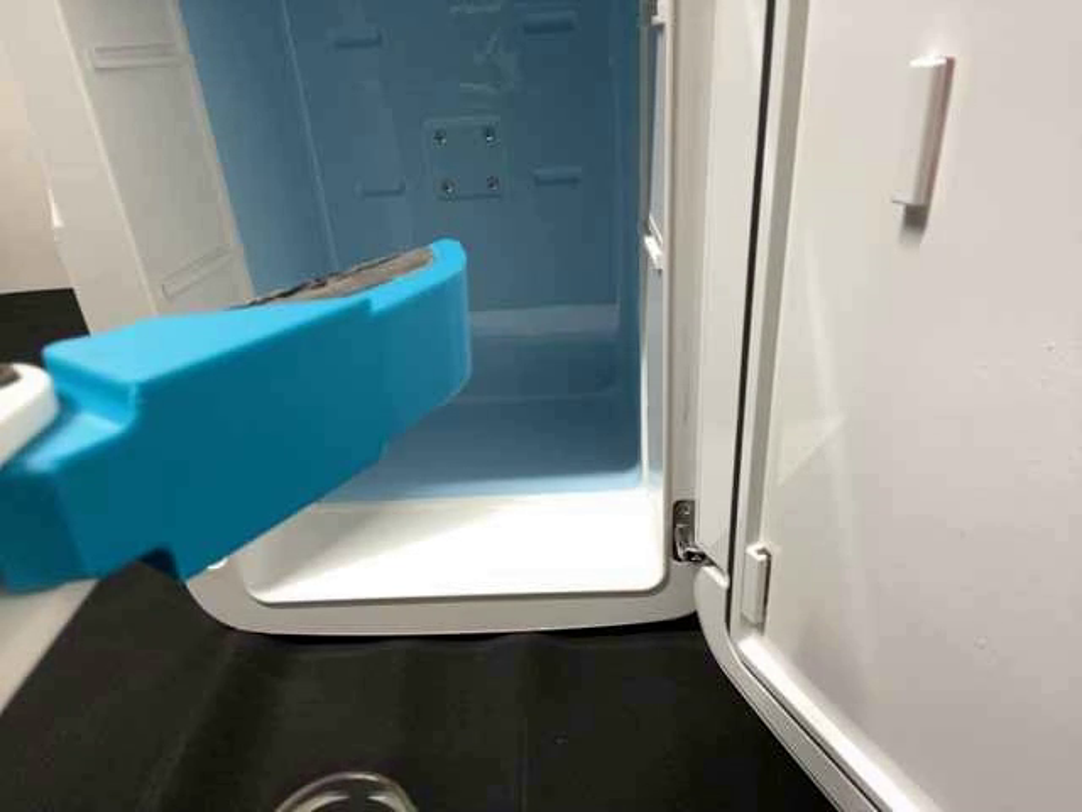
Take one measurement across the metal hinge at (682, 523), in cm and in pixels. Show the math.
Physical size ~ 2.8 cm
Opposite edges: (677, 501), (691, 562)
Apparent size = sqrt((691 - 677)**2 + (562 - 501)**2) = 63 px
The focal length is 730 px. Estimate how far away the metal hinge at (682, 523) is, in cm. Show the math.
Distance = focal length * physical size / apparent size = 730 * 2.8 / 63 = 32.4 cm
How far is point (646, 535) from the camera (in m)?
0.389
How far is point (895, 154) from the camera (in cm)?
19.7
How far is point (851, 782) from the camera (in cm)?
26.8
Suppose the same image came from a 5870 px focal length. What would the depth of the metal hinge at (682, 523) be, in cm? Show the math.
Distance = focal length * physical size / apparent size = 5870 * 2.8 / 63 = 260.9 cm
